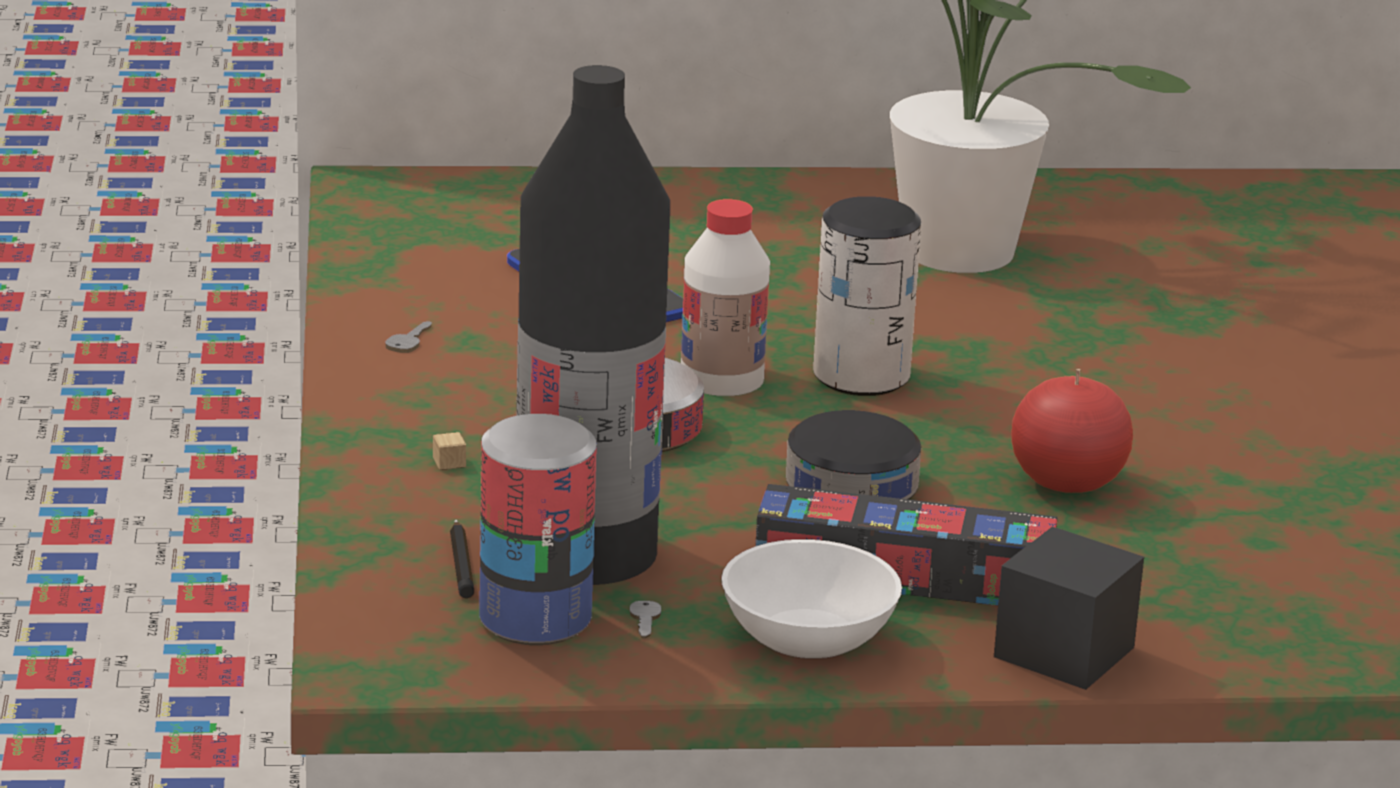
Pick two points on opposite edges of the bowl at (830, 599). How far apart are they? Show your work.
Actual size ≈ 10.0 cm
Edges: (727, 599), (898, 599)
Size in the image = 898 - 727 = 171 px
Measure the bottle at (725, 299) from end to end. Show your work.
Actual size ≈ 13.3 cm
Edges: (721, 395), (730, 200)
Size in the image = sqrt((730 - 721)^2 + (395 - 200)^2) = 195 px
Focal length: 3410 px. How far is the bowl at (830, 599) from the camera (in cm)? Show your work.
Depth = focal length * actual size / size in the image = 3410 * 10.0 / 171 = 199.4 cm
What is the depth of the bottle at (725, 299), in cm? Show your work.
Depth = focal length * actual size / size in the image = 3410 * 13.3 / 195 = 232.6 cm
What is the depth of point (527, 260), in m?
1.986
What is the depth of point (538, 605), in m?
1.971
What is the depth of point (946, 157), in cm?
244.5
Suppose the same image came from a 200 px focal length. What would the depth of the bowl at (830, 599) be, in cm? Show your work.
Depth = focal length * actual size / size in the image = 200 * 10.0 / 171 = 11.7 cm
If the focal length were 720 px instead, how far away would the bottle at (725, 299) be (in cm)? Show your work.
Depth = focal length * actual size / size in the image = 720 * 13.3 / 195 = 49.1 cm
